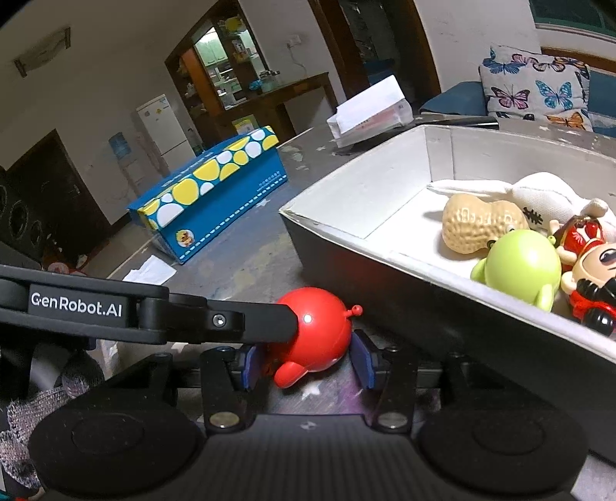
How far away does the spot at (136, 189) sit from the point where this was shot? [meters] 3.81 m
What's the camera depth reading for the spot at (415, 64)? [meters] 2.73 m
distance from camera to the spot at (188, 119)? [meters] 3.90 m
Can you tell how far the spot at (91, 265) is from the camera? [meters] 3.28 m
Range to the spot at (273, 69)? [meters] 2.42 m
What is the distance between the camera and the spot at (349, 393)? [meters] 0.16 m
From the camera, how far is the spot at (256, 33)? [meters] 2.16 m
What's the spatial distance between the spot at (256, 33) and the spot at (273, 69)? [meters] 0.47 m
